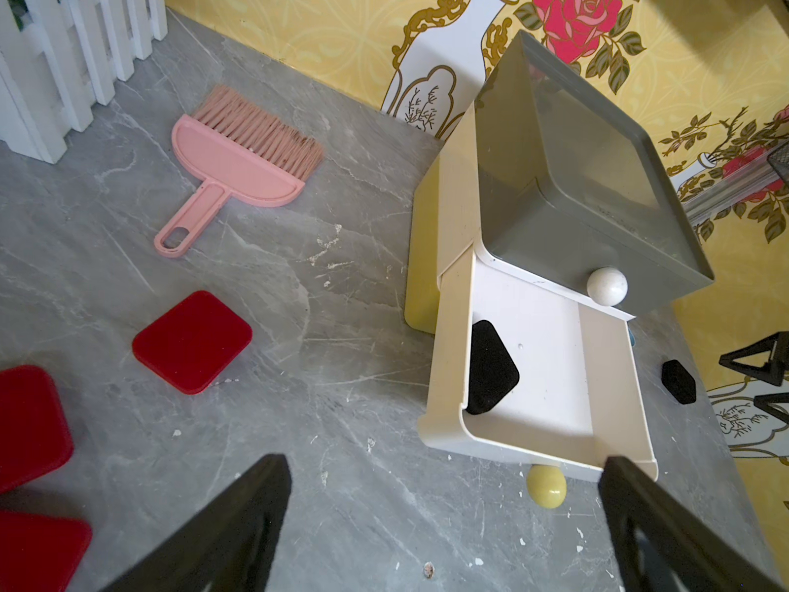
Operator: Determine the lateral and vertical displacement of the end effector required to align it with the yellowish knob in the end effector's frame. In centimetres, please.
Robot: Right 7.9 centimeters; down 14.2 centimeters
Operator: What is the distance between the camera and the pink brush? In centimetres, please.
Robot: 34.3 centimeters
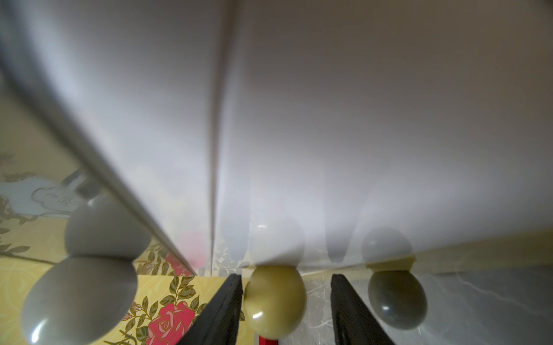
Operator: What is the distance between the camera and the yellowish knob? In centimetres, please.
Robot: 8.9 centimeters
